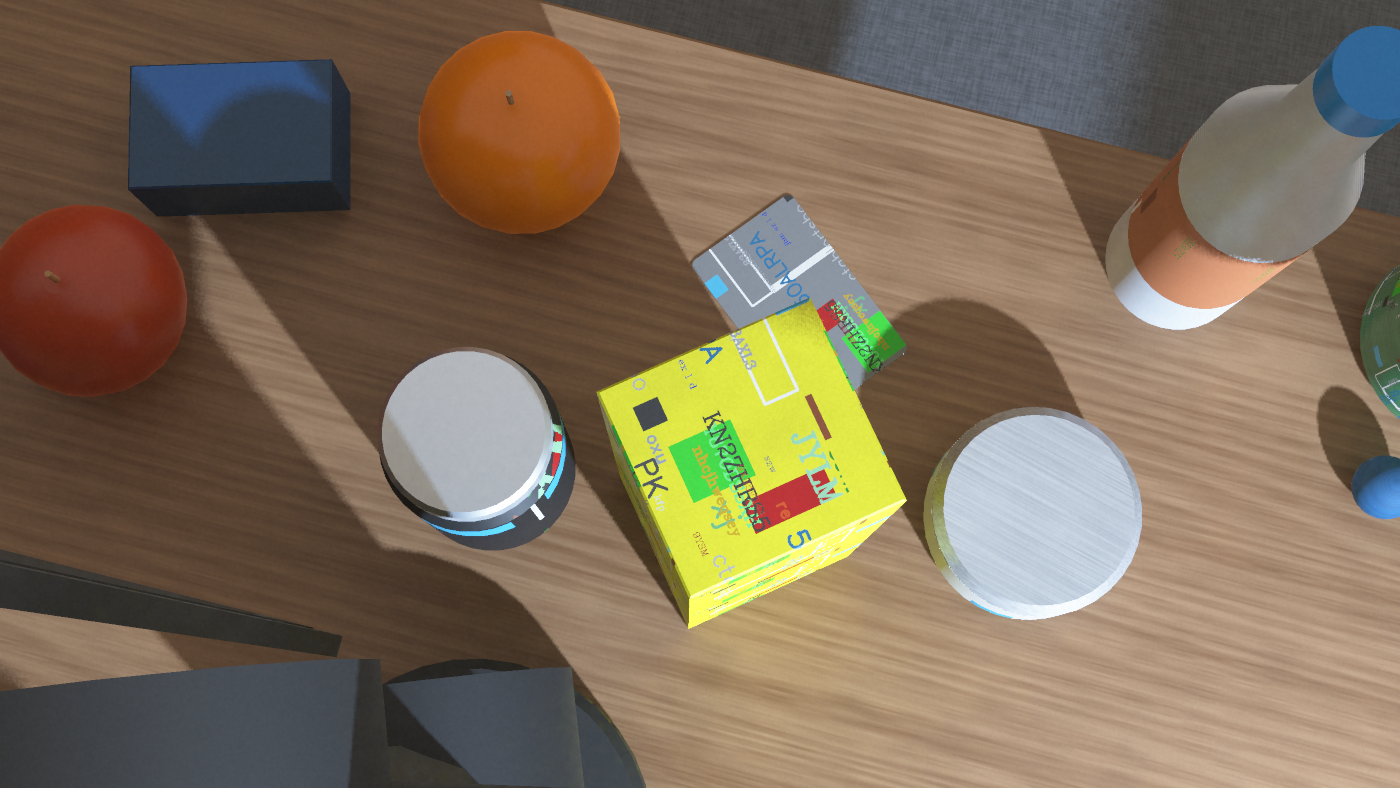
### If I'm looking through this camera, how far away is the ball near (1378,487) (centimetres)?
approx. 72.3 cm

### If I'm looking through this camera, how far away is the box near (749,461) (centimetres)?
approx. 54.2 cm

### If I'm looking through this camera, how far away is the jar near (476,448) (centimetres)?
approx. 63.8 cm

